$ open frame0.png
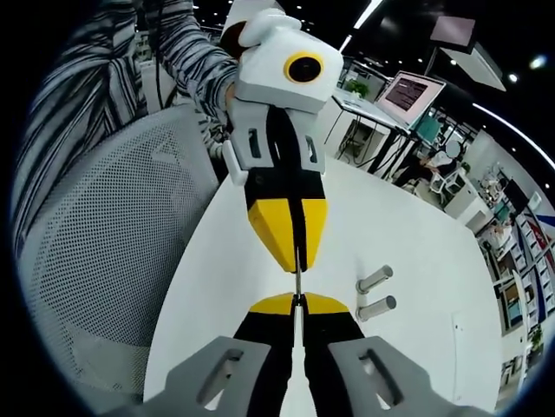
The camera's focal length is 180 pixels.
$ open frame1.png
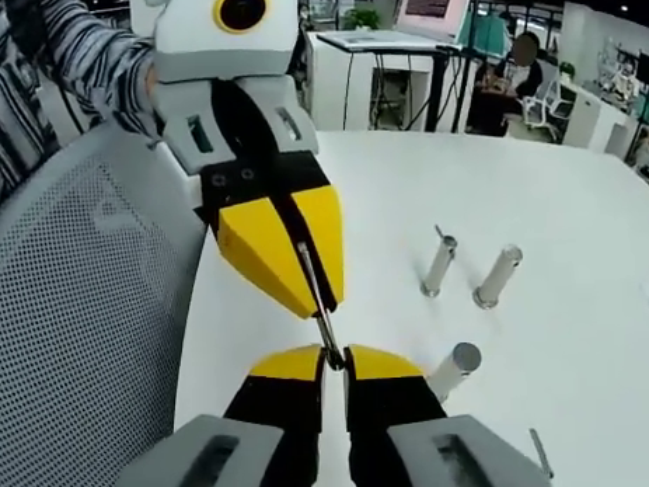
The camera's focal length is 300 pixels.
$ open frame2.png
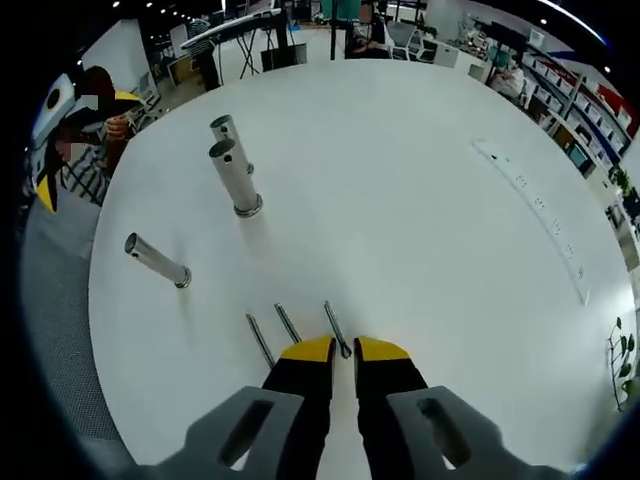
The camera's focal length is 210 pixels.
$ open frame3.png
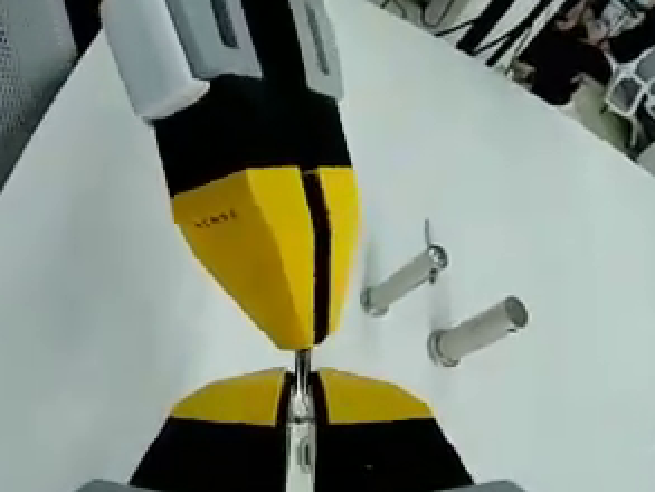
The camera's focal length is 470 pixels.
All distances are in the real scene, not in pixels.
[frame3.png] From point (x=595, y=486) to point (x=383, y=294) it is 25.4 cm.
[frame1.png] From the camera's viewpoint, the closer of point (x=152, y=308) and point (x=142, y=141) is point (x=152, y=308).
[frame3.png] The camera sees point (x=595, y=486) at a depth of 29.9 cm.
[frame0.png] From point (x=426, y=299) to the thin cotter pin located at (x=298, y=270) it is 35.3 cm.
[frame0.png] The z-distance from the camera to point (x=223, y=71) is 13.8 cm.
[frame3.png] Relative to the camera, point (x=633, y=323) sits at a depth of 43.2 cm.
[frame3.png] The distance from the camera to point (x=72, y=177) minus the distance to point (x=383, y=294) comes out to -4.2 cm.
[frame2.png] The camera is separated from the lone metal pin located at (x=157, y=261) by 10.3 cm.
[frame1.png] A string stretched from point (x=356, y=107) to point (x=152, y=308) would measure 187.2 cm.
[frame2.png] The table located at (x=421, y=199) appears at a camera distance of 17.7 cm.
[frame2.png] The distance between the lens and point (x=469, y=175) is 19.8 cm.
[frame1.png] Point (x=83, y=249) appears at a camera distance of 17.9 cm.
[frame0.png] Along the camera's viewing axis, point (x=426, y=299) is 27.2 cm out.
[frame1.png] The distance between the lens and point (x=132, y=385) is 18.0 cm.
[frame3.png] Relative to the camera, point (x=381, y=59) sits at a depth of 43.0 cm.
